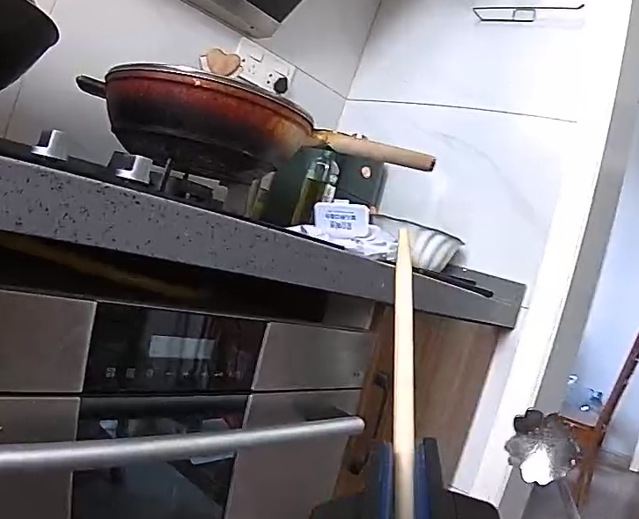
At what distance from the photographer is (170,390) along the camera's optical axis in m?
0.459

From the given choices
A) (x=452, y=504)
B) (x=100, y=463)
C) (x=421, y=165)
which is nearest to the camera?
(x=452, y=504)

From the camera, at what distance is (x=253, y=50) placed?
111.8cm

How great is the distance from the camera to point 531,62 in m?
1.071

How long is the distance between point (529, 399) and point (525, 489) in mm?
315

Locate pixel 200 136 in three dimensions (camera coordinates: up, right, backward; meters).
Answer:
(0.158, -0.155, -0.675)

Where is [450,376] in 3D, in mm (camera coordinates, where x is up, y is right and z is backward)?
(-199, 221, -888)

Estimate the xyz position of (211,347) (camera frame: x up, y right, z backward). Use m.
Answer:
(-0.078, -0.100, -0.488)

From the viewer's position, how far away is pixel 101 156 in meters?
0.929

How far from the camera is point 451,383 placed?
0.902 metres

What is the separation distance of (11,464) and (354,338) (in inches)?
17.09

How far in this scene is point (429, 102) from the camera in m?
1.222

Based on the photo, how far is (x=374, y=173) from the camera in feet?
3.888

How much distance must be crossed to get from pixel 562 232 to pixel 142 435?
844 millimetres

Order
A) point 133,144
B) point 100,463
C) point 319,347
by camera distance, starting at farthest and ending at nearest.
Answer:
point 133,144
point 319,347
point 100,463

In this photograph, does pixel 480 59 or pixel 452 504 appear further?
pixel 480 59

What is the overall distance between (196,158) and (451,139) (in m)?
0.664

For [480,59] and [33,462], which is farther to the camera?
[480,59]

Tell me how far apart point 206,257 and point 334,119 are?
101.6 centimetres

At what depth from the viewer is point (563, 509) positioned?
202.2 cm

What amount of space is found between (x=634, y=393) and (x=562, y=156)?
9.007ft

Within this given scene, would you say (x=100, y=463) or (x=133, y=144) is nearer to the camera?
(x=100, y=463)

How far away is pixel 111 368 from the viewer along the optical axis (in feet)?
1.344
